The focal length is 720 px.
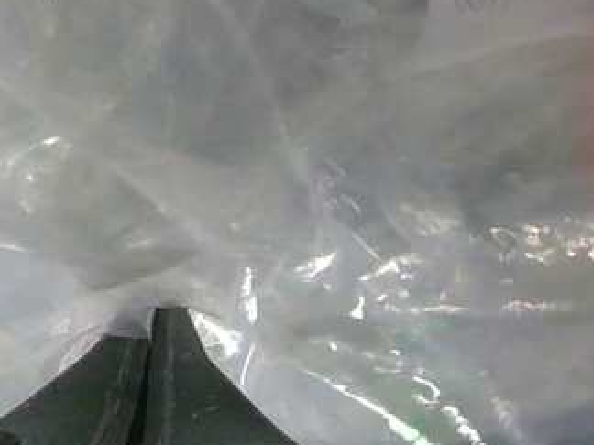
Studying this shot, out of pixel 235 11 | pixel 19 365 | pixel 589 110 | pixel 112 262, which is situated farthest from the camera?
pixel 19 365

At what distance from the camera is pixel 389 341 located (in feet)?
0.710

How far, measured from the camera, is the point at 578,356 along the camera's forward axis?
0.225 meters

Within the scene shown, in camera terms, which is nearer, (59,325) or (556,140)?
(556,140)

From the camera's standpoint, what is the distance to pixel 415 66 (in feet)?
0.475

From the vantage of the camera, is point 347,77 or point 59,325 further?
point 59,325

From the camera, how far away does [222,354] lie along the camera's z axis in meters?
0.215

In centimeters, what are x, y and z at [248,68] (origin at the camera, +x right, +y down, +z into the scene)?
(-1.0, -3.0, 14.3)

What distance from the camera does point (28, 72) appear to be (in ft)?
0.455

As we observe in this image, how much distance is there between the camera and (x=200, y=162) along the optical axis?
160 millimetres

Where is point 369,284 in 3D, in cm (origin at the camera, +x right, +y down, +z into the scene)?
(1.9, 1.7, 19.6)

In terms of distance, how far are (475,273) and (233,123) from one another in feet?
0.264

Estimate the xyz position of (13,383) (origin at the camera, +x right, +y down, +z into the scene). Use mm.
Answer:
(-94, 54, 228)

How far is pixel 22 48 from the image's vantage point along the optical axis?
0.135m

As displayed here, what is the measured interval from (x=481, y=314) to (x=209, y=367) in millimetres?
123

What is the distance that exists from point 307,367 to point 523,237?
0.251 feet

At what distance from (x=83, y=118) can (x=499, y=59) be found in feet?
0.277

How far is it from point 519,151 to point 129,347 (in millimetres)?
97

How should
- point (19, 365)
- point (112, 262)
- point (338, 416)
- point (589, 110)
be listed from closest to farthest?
point (589, 110)
point (112, 262)
point (19, 365)
point (338, 416)

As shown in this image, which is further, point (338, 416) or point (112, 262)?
point (338, 416)

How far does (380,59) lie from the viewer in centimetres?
14.3

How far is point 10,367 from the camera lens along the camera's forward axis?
22.0cm

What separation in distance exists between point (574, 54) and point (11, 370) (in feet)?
0.598
